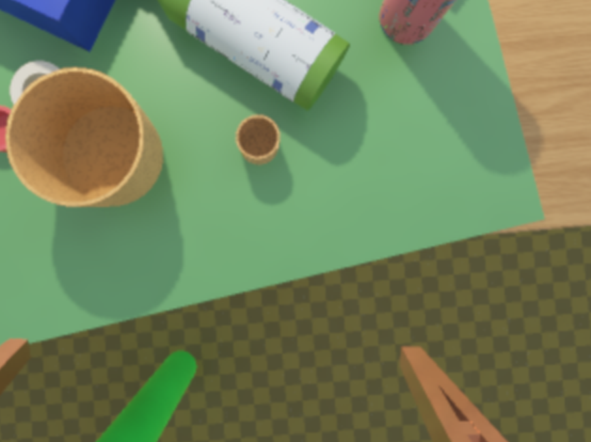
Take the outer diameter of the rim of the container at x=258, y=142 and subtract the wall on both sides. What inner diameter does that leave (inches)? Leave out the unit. 1.4
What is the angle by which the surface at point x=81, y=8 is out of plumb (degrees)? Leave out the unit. 0
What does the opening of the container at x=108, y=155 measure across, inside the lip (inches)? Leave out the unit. 4.0
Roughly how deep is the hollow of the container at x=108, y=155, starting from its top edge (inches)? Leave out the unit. 3.3
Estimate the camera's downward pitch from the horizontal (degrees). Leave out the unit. 87
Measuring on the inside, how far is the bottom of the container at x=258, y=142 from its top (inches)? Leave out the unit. 1.3
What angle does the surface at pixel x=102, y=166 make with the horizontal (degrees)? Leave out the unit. 0
